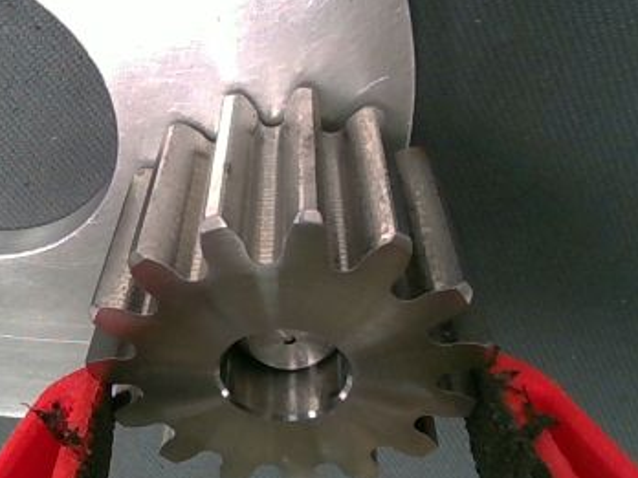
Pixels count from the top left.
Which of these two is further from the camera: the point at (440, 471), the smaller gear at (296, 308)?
the point at (440, 471)
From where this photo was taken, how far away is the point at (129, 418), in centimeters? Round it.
9 cm
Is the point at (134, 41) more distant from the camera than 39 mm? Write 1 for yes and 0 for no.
1
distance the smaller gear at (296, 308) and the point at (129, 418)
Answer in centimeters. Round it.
3 cm
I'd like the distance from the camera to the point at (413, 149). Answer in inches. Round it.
4 in
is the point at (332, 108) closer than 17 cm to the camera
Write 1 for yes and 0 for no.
1
